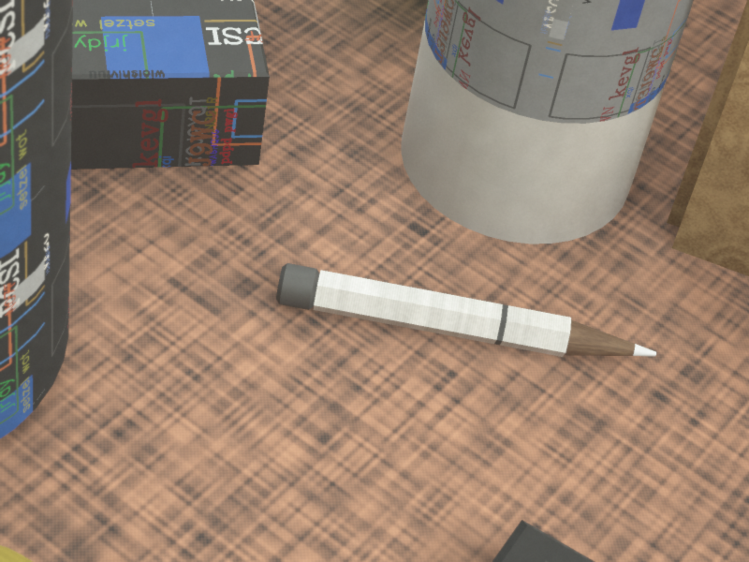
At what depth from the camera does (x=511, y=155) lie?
41.2 cm

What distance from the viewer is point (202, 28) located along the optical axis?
424 millimetres

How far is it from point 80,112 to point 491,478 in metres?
0.130

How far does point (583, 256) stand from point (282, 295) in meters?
0.079

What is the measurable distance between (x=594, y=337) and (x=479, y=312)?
1.07 inches

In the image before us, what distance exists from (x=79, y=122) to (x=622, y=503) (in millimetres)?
155

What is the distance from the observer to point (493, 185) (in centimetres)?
42.0

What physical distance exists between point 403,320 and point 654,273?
6.9cm

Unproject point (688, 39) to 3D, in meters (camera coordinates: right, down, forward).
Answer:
(0.089, -0.068, 0.497)

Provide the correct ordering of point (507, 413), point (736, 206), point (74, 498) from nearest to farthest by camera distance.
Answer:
point (74, 498), point (507, 413), point (736, 206)

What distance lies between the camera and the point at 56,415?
377 millimetres

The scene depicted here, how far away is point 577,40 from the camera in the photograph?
0.385 metres

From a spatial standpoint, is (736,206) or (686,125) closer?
(736,206)

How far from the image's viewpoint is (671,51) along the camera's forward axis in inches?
15.95

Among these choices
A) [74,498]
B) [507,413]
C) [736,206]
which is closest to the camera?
[74,498]

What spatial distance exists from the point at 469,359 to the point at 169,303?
0.230 ft

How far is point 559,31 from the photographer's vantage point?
15.12 inches

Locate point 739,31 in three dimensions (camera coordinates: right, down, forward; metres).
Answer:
(0.083, -0.057, 0.399)

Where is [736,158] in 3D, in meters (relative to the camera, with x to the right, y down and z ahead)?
(0.085, -0.029, 0.412)

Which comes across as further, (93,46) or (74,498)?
(93,46)

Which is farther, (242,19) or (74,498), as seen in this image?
(242,19)

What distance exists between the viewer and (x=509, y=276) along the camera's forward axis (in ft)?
1.389

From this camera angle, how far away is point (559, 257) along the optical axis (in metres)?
0.430
